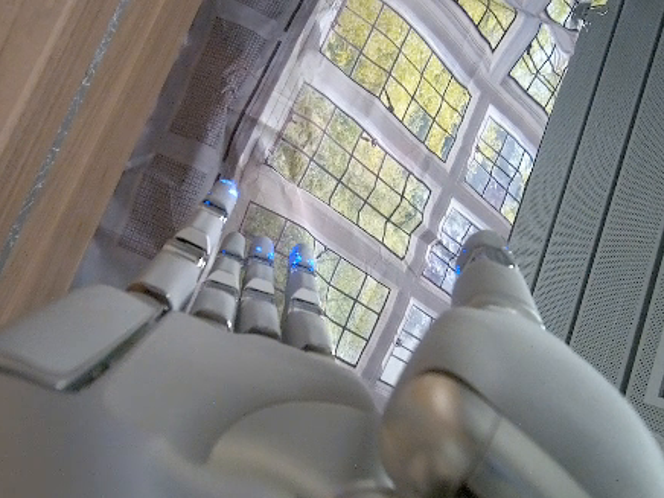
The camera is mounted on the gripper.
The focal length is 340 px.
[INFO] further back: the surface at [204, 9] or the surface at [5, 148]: The surface at [204, 9].
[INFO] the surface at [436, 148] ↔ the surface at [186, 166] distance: 20.4 in.
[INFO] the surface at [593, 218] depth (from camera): 59.0 in.
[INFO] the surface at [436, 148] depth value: 30.0 in.
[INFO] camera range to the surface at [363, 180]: 26.3 in.
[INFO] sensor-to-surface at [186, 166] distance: 21.7 in.
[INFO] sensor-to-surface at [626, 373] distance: 47.9 in.
